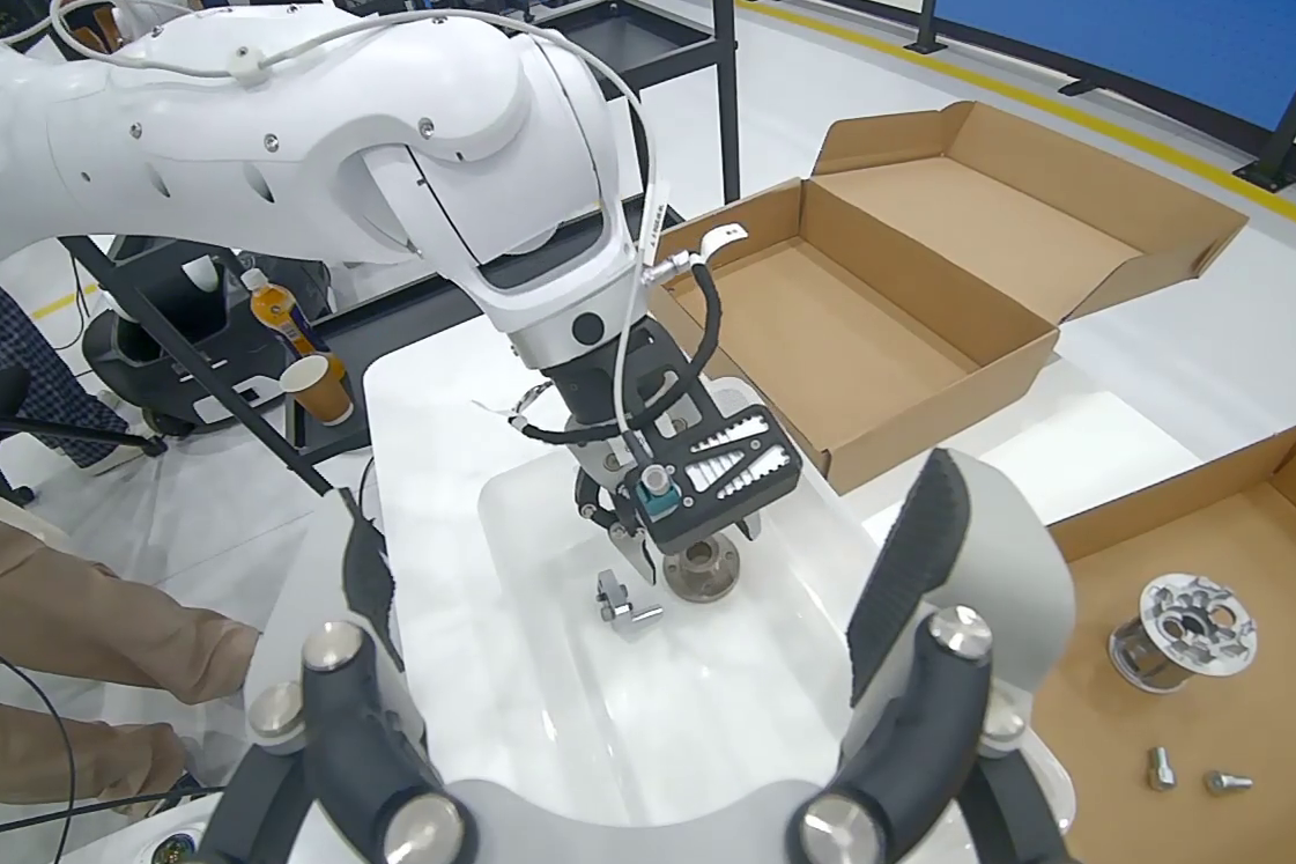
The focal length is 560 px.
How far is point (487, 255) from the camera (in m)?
0.247
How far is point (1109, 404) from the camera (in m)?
0.424
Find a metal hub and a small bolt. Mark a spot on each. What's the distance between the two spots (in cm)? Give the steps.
Metal hub: at (703, 574), depth ≈ 37.6 cm
Small bolt: at (1161, 774), depth ≈ 27.0 cm
Offset in the image plane ≈ 24.8 cm
Depth offset = 37.6 - 27.0 = 10.6 cm
Total distance = √(offset in the image plane² + depth offset²) = √(24.8² + 10.6²) = 27.0 cm
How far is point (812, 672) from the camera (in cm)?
34.3
